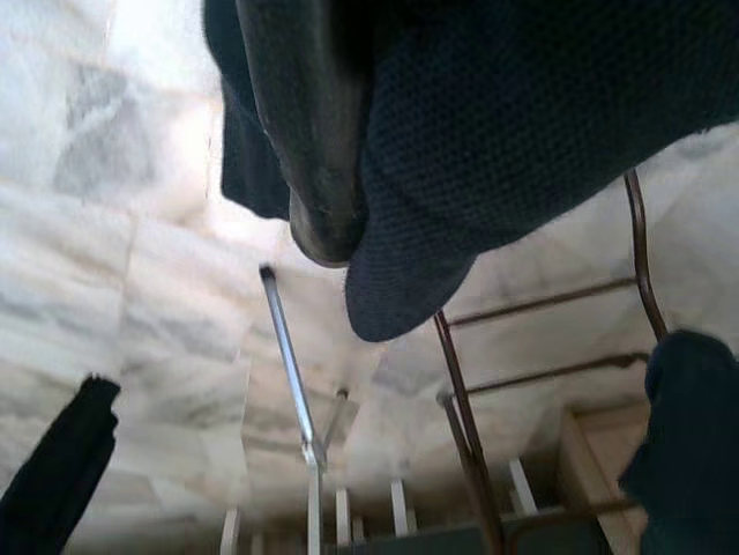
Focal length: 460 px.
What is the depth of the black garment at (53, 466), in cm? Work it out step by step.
True size ≈ 12.4 cm
Endpoints: (32, 454), (93, 489)
Size in the image = sqrt((93 - 32)^2 + (489 - 454)^2) = 70 px
Distance = focal length * true size / size in the image = 460 * 12.4 / 70 = 81.5 cm
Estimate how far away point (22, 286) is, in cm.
88.1
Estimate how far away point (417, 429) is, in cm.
124.2
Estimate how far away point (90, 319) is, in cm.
94.0
